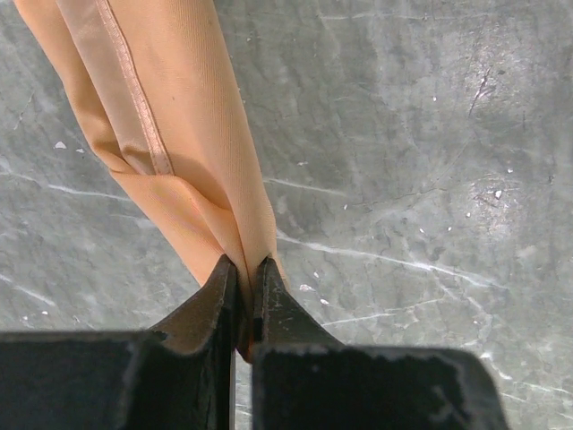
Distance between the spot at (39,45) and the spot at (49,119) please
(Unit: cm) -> 3.3 centimeters.
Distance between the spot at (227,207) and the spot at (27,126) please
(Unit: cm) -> 12.4 centimeters.
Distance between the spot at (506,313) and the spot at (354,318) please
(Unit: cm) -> 7.7 centimeters.
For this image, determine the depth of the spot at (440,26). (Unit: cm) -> 15.4 centimeters.
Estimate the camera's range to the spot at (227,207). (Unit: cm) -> 13.9 centimeters.
